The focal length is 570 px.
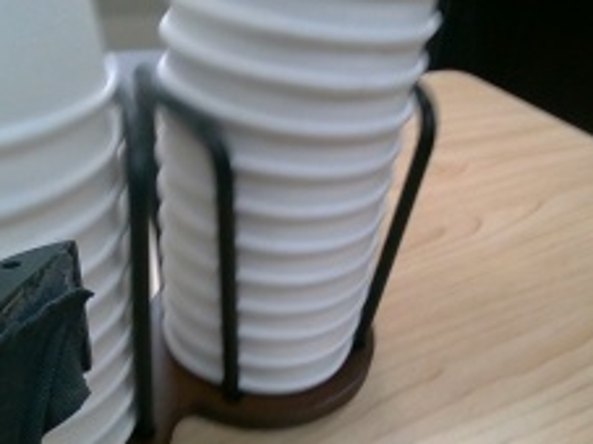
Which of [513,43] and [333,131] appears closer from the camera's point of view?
[333,131]

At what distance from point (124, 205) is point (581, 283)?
28.6cm

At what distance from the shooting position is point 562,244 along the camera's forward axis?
37.4 cm

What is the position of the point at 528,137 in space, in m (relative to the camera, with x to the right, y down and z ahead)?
(0.213, -0.077, 0.523)

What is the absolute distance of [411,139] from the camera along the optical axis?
48.8 centimetres

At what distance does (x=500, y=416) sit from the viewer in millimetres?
248

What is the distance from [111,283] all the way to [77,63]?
62mm

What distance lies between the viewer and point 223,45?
16.5 centimetres

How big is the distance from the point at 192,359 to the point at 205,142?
104 mm

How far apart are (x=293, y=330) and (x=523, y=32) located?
1408 millimetres

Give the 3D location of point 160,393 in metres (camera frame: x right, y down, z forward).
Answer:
(-0.056, 0.070, 0.229)

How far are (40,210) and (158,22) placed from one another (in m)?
1.58

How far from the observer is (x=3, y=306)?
73 millimetres

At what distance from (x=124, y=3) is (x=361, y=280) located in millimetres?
1498

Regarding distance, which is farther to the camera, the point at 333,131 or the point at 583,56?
the point at 583,56

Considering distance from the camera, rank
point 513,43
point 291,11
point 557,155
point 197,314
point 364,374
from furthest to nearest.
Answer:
point 513,43 > point 557,155 > point 364,374 > point 197,314 > point 291,11

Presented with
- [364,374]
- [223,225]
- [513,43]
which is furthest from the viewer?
[513,43]

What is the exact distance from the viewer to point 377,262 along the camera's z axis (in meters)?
0.23

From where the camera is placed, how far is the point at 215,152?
0.558 ft

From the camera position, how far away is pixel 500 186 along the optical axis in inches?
17.06

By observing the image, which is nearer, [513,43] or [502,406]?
[502,406]

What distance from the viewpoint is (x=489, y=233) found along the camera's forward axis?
37.5 cm

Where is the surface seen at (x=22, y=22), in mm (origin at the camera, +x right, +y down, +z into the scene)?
(-57, -41, 119)
